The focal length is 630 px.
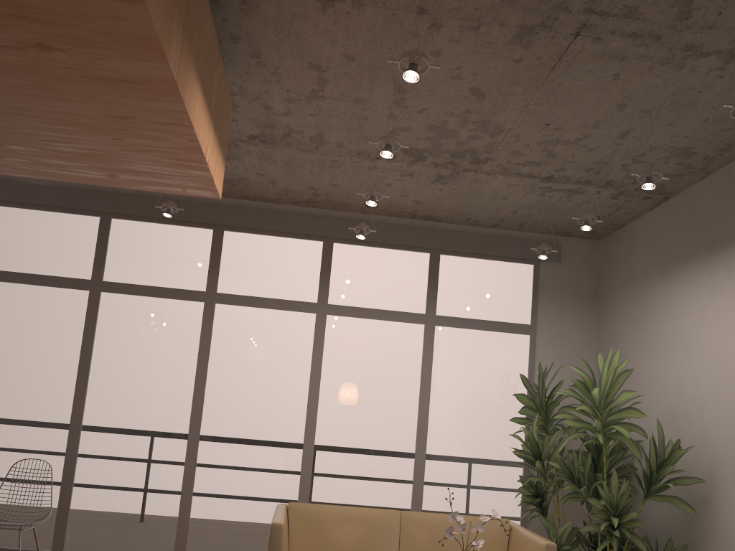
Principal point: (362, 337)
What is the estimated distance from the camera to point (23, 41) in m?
2.16

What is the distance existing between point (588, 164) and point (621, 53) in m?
1.37

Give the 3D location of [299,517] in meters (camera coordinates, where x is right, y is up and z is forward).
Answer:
(-0.44, -1.26, 4.42)

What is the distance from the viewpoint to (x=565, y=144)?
426 centimetres

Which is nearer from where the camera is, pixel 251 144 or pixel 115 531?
pixel 251 144

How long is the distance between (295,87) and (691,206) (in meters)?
3.04

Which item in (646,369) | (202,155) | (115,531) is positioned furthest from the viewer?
(115,531)

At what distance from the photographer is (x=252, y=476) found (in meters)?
5.62

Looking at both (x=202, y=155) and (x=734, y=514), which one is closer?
(x=202, y=155)

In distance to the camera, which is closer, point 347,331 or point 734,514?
point 734,514

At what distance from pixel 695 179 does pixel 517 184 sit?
4.14 ft

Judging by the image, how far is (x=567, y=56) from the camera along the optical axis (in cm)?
328

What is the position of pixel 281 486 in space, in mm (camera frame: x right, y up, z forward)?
(-729, -1332, 5631)

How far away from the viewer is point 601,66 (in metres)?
3.34

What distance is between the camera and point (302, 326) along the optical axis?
19.1 ft

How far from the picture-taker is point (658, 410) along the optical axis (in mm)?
4894

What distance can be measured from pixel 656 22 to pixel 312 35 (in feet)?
5.47

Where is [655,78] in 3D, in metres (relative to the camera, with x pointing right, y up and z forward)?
(1.57, 1.39, 3.40)

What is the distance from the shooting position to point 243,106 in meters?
4.12

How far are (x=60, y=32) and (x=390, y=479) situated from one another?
14.7ft

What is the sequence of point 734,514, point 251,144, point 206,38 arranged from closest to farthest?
point 206,38 < point 734,514 < point 251,144

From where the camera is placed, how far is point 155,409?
5.62 metres

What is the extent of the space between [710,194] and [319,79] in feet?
9.44
